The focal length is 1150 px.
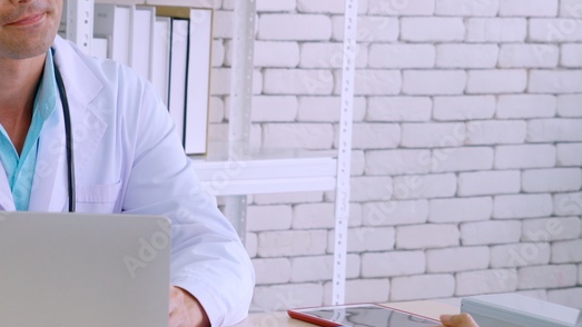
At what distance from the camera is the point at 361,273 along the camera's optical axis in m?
3.70

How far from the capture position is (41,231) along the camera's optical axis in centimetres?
124

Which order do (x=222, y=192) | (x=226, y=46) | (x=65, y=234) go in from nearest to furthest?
(x=65, y=234), (x=222, y=192), (x=226, y=46)

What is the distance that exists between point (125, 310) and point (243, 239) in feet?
6.80

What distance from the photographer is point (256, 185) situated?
2.84 meters

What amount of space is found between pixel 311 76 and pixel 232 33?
1.00 feet

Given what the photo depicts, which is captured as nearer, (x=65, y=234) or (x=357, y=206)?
(x=65, y=234)

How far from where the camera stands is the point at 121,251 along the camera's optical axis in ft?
4.08

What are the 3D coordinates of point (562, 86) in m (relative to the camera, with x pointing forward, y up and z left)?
(3.98, 0.27, -0.94)

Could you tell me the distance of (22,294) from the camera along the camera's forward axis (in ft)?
4.09

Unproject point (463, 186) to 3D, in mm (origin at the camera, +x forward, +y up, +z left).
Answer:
(3857, -76, -576)

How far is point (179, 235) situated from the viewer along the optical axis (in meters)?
1.90

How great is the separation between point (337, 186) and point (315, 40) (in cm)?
70

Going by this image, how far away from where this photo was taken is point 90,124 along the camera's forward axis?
199cm

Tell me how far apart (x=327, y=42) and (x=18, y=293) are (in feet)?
7.77

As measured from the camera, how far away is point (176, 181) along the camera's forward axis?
2.00 meters

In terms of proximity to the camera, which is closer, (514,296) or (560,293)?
(514,296)

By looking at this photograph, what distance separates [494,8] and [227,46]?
100 centimetres

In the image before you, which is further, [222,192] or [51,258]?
[222,192]

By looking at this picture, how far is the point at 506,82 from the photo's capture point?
389cm

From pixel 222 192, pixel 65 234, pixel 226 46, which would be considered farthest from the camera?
pixel 226 46

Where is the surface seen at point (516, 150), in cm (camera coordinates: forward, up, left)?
(393, 4, -77)

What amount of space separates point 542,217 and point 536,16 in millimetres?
697
